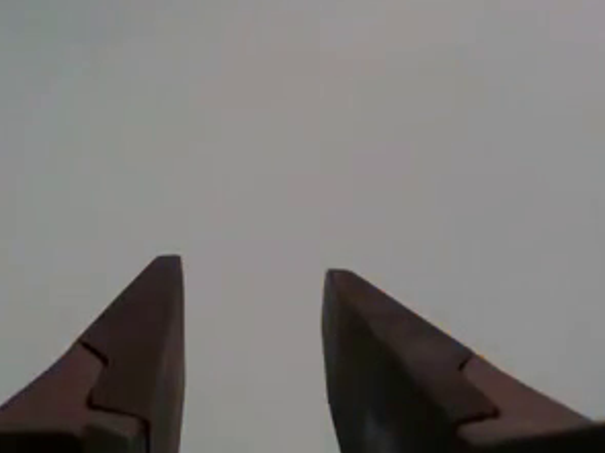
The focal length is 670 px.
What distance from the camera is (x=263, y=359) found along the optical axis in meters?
0.284

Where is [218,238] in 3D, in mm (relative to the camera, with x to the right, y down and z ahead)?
(-39, 6, 304)

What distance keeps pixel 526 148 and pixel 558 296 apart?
0.082 m

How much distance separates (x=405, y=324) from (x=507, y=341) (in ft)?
0.801

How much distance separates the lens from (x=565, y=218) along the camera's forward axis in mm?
354

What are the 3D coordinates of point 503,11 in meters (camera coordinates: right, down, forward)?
(0.118, -0.129, 0.415)

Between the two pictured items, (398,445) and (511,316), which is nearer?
(398,445)

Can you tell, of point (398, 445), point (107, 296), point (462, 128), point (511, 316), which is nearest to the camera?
point (398, 445)

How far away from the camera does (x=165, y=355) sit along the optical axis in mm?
73

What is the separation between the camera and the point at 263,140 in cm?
33.4

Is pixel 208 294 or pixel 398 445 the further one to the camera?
pixel 208 294

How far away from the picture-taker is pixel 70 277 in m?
0.278

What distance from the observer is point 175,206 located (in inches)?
12.05

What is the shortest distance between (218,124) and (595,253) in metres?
0.193

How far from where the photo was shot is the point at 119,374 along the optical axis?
6.6 cm

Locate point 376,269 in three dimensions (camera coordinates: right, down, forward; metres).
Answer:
(0.032, 0.019, 0.317)

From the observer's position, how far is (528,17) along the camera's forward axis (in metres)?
0.416

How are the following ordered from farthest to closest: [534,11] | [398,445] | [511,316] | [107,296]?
[534,11] → [511,316] → [107,296] → [398,445]

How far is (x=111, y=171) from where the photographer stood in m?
0.306

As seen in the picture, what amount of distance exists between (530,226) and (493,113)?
0.067 meters

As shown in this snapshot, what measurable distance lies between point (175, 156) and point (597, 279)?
0.208 metres

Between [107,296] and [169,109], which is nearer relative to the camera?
[107,296]

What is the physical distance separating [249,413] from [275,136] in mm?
137
